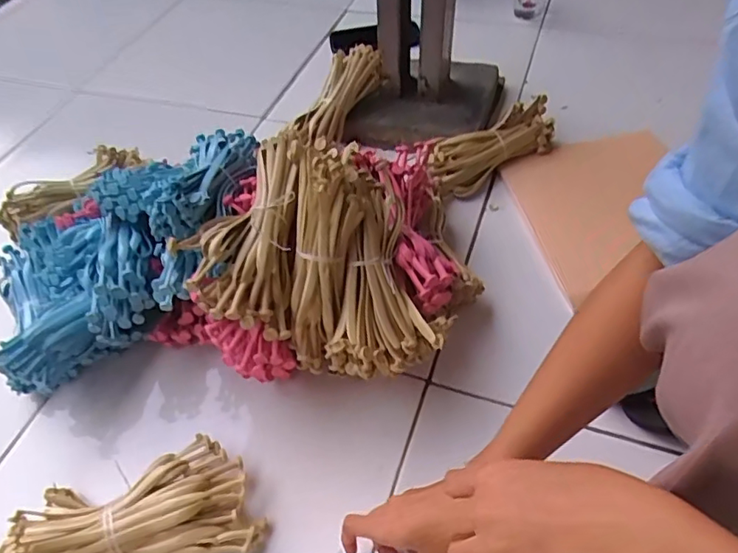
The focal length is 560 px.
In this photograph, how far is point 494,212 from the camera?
745mm

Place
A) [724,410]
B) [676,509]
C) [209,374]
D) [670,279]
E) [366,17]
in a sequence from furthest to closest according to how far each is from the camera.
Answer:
[366,17]
[209,374]
[670,279]
[676,509]
[724,410]

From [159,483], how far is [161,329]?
6.73 inches

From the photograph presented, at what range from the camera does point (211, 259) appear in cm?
49.7

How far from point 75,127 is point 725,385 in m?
1.094

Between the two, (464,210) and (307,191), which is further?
(464,210)

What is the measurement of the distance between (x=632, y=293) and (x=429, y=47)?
526 millimetres

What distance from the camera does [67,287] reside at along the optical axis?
59.8cm

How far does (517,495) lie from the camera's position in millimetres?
287

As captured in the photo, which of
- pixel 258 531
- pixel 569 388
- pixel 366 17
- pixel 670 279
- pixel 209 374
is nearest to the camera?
pixel 670 279

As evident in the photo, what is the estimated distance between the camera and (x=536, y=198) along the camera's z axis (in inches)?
30.07

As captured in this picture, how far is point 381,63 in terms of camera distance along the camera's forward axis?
2.631 ft

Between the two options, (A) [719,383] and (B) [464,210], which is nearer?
(A) [719,383]

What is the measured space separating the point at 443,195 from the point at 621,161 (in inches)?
10.25

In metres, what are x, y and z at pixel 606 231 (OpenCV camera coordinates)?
(0.311, -0.060, 0.740)

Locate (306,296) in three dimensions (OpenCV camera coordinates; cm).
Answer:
(-5.8, 1.8, 51.5)

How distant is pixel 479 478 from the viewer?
1.025 feet

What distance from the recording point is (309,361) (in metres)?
0.531

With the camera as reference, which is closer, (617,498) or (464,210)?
(617,498)

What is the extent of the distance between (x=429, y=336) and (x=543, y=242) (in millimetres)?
288

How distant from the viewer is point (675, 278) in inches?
10.64

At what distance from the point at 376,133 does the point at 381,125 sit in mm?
15

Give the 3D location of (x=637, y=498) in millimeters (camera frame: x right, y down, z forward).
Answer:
(123, 102, 258)
